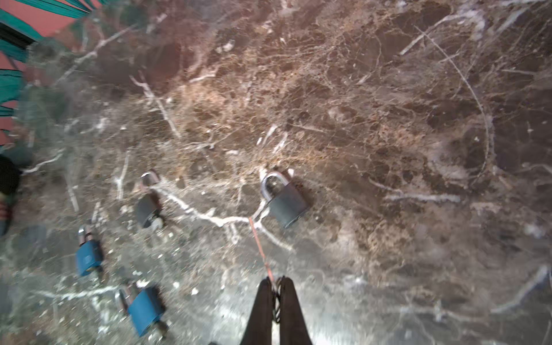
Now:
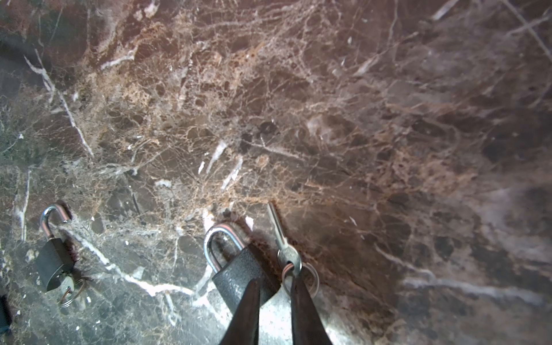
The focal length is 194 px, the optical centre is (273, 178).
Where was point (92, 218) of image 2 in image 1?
[177, 179]
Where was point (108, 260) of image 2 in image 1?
[187, 206]
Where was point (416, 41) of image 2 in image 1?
[391, 65]
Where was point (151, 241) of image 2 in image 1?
[221, 190]
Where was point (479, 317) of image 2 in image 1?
[427, 213]
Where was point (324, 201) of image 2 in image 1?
[338, 156]
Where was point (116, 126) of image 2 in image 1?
[199, 118]
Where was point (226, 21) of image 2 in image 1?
[278, 54]
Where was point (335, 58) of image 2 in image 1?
[346, 75]
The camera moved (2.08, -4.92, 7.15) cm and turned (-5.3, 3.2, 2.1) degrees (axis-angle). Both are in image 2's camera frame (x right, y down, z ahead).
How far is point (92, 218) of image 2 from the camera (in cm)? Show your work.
Same point in image 1: (177, 179)
Lens distortion: small
Without the rotation = (177, 179) rotated by (5.3, -3.2, -2.1) degrees = (163, 165)
Disparity in x = 163 − 92 = 71 px
Pixels from centre = 163 − 273 = -110 px
Depth = (focal length × move right − pixels from centre × move ahead) ÷ disparity = (194 × 2.08 − (-110) × 7.15) ÷ 71 = (403.52 − (-786.5)) ÷ 71 = 1190.02 ÷ 71 = 16.8 cm
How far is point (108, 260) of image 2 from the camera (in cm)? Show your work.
Same point in image 1: (187, 206)
Lens distortion: small
Without the rotation = (187, 206) rotated by (5.3, -3.2, -2.1) degrees = (175, 192)
Disparity in y = 192 − 260 = -68 px
Pixels from centre = 192 − 178 = 14 px
Depth = (focal length × move down − pixels from centre × move ahead) ÷ disparity = (194 × (-4.92) − 14 × 7.15) ÷ (-68) = (-954.48 − 100.1) ÷ (-68) = -1054.58 ÷ (-68) = 15.5 cm
